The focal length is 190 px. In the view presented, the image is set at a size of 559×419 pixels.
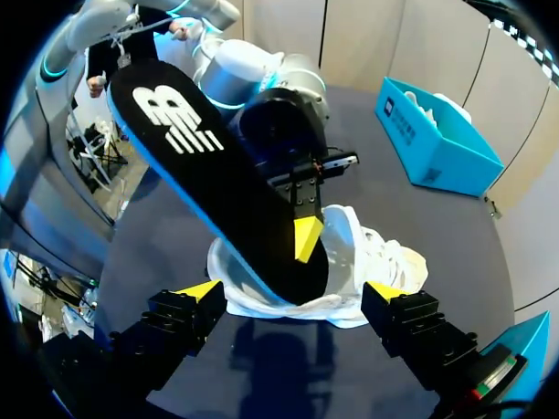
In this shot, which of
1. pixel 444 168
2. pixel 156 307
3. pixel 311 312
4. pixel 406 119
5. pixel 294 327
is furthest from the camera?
pixel 406 119

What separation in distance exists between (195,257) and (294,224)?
0.195 m

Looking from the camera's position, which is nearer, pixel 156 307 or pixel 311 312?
pixel 156 307

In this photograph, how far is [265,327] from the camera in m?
0.221

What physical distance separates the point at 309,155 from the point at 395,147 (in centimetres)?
38.8

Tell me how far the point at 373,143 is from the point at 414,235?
10.53 inches

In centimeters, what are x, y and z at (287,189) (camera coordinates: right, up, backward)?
(0.8, 2.0, -19.4)

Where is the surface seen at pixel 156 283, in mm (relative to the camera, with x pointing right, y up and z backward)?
(-203, -117, -250)

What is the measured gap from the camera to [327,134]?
0.455 meters

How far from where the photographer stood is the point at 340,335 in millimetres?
209

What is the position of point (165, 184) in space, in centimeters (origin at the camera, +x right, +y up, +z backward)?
(-25.1, 5.5, -36.9)

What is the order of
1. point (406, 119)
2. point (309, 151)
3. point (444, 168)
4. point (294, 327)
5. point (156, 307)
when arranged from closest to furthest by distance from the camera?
point (156, 307)
point (309, 151)
point (294, 327)
point (444, 168)
point (406, 119)

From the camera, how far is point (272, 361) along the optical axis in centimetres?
19.2

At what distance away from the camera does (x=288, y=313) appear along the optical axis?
0.158 metres

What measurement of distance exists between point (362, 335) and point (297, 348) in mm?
91

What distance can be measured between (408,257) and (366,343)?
13.3 cm

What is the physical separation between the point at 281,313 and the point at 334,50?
1653 mm

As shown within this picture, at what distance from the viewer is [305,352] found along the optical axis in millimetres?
198

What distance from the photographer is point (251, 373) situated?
181mm

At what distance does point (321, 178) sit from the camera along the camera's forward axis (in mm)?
204

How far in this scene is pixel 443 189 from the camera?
0.347 metres

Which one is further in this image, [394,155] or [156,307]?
[394,155]

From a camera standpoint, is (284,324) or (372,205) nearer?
(284,324)
